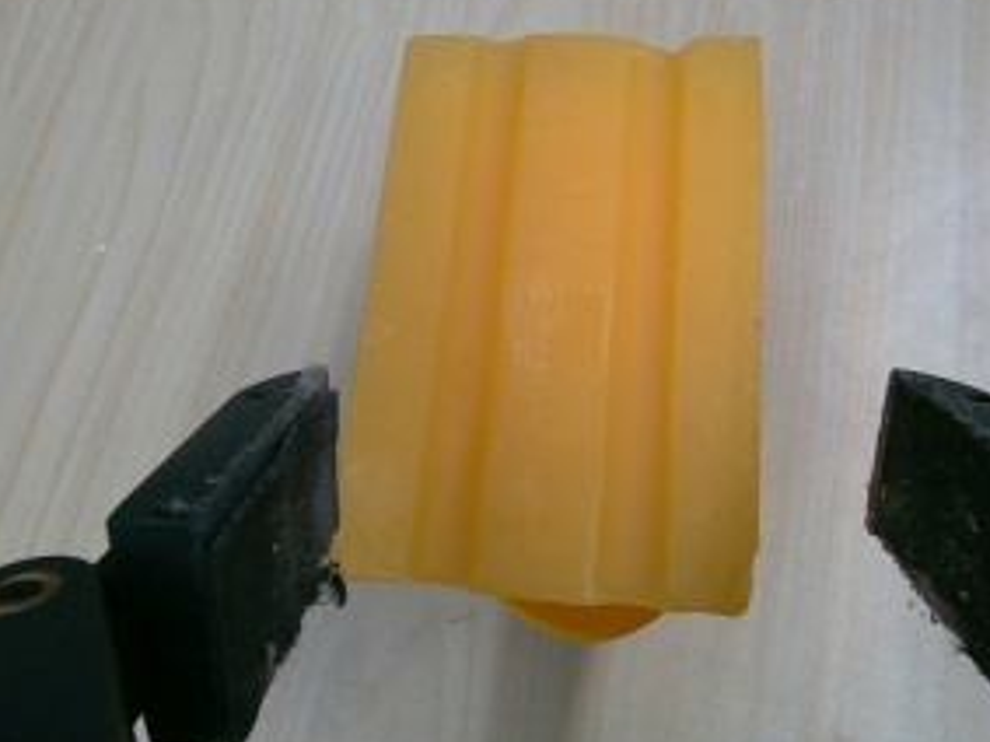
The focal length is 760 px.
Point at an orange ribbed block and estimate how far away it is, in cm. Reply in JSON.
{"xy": [550, 449], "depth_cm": 12.5}
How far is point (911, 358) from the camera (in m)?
0.211
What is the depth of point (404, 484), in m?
0.126
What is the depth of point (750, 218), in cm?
13.4
